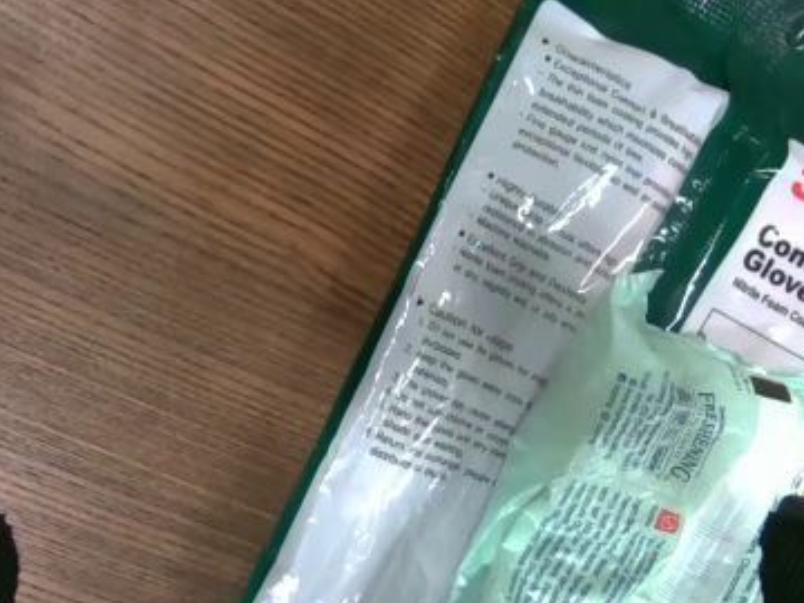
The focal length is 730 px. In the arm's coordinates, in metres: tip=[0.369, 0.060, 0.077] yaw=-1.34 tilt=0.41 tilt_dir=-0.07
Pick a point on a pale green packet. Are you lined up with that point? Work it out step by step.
Pale green packet: at (671, 438)
Spot straight below the gripper: (345, 397)
Gap right in the image ≈ 0.065 m
Gap up in the image ≈ -0.002 m
Image right, in the arm's axes = (cos(yaw), sin(yaw)) = (cos(-1.34), sin(-1.34)) = (0.229, -0.973)
Image up, in the arm's axes = (-sin(yaw), cos(yaw)) = (0.973, 0.229)
Move = gap right × image right + gap up × image up = 0.065 × (0.229, -0.973) + (-0.002) × (0.973, 0.229) = (0.013, -0.064) m
Target = tip + move = (0.369, 0.060) + (0.013, -0.064) = (0.382, -0.004) m
Length of the move = √(0.013² + (-0.064)²) = 0.065 m
Lined up (within 0.02 m)? 0.065 ≥ 0.02, so no
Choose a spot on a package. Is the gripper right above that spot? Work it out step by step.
Package: at (666, 7)
Spot straight below the gripper: (345, 397)
Gap right in the image ≈ 0.079 m
Gap up in the image ≈ 0.097 m
Image right, in the arm's axes = (cos(yaw), sin(yaw)) = (cos(-1.34), sin(-1.34)) = (0.229, -0.973)
Image up, in the arm's axes = (-sin(yaw), cos(yaw)) = (0.973, 0.229)
Move = gap right × image right + gap up × image up = 0.079 × (0.229, -0.973) + 0.097 × (0.973, 0.229) = (0.112, -0.055) m
Target = tip + move = (0.369, 0.060) + (0.112, -0.055) = (0.481, 0.005) m
Length of the move = √(0.112² + (-0.055)²) = 0.125 m
Lined up (within 0.02 m)? 0.125 ≥ 0.02, so no
